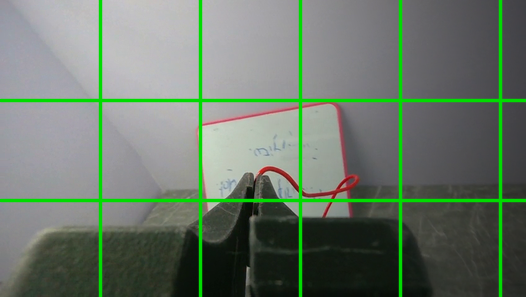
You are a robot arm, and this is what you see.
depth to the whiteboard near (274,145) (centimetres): 69.1
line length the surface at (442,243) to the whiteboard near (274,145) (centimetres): 43.1
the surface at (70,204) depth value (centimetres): 76.0
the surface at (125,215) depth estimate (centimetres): 91.5
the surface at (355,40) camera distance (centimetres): 53.0
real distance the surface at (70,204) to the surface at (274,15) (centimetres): 75.0
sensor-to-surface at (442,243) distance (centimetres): 56.5
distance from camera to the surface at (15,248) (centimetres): 64.1
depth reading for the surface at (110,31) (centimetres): 68.0
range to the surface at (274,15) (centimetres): 54.8
